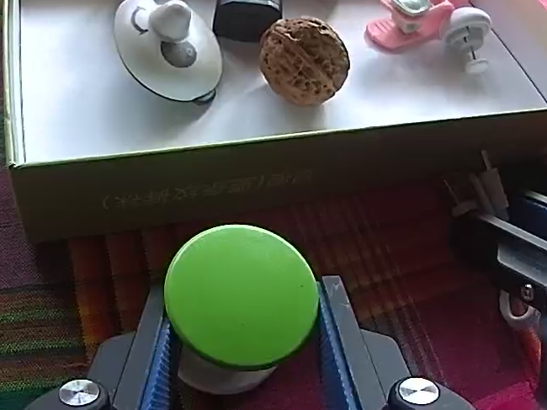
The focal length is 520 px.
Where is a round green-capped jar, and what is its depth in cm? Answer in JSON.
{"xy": [241, 296], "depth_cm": 10.6}
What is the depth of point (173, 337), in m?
0.103
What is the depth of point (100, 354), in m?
0.092
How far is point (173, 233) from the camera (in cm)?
14.6
